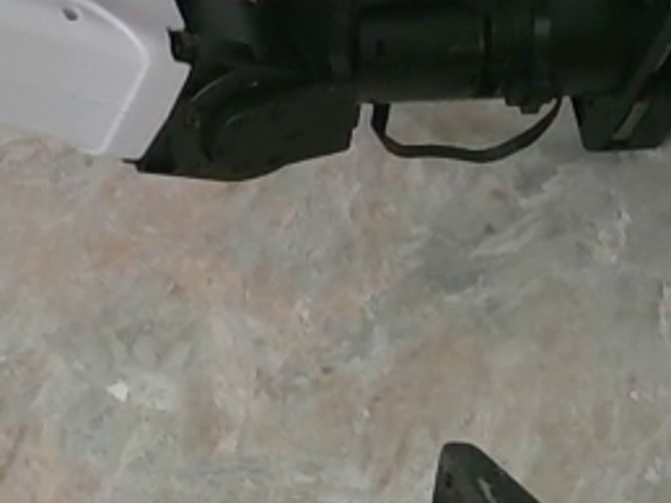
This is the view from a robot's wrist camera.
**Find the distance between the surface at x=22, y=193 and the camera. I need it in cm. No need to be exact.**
The surface at x=22, y=193 sits about 57 centimetres away.

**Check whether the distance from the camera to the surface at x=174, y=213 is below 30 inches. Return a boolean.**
True

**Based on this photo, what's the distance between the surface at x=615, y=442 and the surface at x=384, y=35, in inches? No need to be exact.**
About 7 inches, straight-line.

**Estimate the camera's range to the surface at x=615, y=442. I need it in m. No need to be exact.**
Somewhere near 0.40 metres.

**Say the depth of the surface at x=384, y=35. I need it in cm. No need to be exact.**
36 centimetres from the camera.

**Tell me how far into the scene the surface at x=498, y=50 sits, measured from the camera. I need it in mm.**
Somewhere near 381 millimetres.

